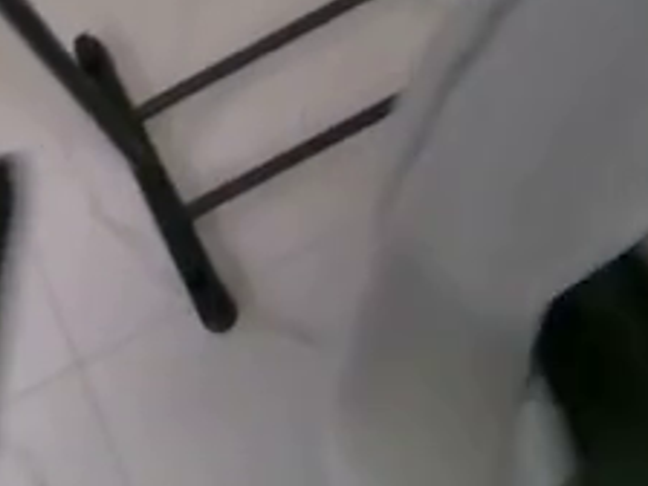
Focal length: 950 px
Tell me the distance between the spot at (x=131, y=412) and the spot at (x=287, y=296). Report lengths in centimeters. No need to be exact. 21 cm
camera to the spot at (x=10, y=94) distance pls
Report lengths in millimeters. 1139 mm
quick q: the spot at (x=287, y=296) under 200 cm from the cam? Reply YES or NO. YES
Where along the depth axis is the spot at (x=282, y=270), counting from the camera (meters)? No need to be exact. 1.06 m
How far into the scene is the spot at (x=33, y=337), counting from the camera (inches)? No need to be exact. 41 in
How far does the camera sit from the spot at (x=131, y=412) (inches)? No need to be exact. 40 in
